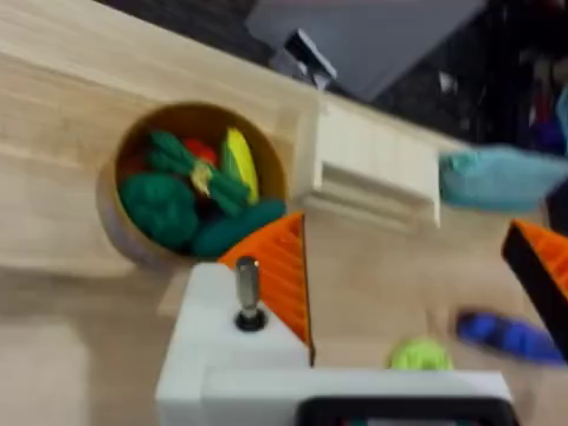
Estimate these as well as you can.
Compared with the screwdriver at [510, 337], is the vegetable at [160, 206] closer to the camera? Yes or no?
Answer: Yes
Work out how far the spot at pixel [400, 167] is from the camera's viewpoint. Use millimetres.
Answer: 510 millimetres, roughly.
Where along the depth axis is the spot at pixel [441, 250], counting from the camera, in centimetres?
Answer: Depth: 58.1 centimetres.
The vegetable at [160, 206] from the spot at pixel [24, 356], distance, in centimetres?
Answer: 15.7 centimetres or so.
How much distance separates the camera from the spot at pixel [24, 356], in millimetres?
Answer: Around 338 millimetres.
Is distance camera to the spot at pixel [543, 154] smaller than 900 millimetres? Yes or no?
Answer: No
